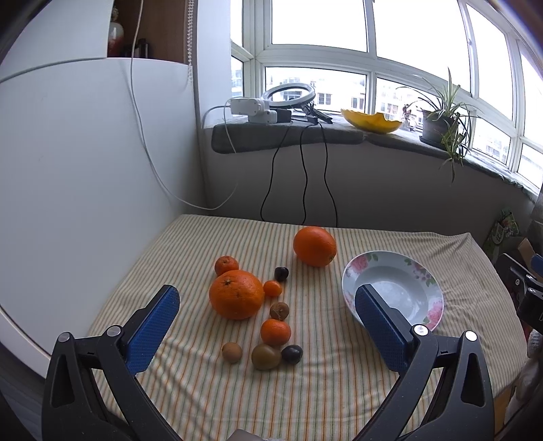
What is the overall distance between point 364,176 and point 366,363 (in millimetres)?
477

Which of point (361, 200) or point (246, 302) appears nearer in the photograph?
point (246, 302)

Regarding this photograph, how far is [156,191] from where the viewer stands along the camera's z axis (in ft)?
1.343

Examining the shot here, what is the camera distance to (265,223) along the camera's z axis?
0.463 meters

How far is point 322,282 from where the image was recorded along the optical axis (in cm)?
31.9

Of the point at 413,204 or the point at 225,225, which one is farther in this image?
the point at 413,204

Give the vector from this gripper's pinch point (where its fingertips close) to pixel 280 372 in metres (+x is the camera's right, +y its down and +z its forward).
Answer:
(0.016, 0.136, 0.065)

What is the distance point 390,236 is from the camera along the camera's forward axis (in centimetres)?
41.1

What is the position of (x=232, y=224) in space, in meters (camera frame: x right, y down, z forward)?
(-0.077, 0.001, 0.459)

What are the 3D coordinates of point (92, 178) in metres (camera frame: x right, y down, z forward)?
(-0.275, -0.072, 0.235)

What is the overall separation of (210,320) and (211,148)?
1.565 ft

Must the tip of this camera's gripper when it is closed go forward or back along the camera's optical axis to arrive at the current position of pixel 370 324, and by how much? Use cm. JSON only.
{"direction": "back", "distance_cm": 4.8}

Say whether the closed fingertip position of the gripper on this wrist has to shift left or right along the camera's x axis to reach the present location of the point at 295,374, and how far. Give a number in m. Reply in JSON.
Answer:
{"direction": "right", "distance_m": 0.032}

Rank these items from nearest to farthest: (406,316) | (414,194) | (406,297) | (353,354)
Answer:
(353,354), (406,316), (406,297), (414,194)

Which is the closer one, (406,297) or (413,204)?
(406,297)

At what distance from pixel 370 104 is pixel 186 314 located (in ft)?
4.590

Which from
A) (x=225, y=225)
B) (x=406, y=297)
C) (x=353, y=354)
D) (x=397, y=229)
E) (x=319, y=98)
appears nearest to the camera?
(x=353, y=354)

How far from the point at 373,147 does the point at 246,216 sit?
432 mm

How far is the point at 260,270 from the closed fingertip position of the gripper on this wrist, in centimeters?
22.2

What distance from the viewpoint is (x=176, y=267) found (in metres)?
0.348

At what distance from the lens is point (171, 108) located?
1.337ft

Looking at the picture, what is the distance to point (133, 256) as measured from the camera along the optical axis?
348 millimetres

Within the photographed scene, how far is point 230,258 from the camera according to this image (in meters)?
0.328

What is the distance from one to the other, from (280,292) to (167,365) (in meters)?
0.190

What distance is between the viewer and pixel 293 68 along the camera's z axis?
101.6 cm

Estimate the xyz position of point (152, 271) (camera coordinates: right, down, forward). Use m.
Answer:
(-0.213, 0.086, 0.335)

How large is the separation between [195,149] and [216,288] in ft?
1.487
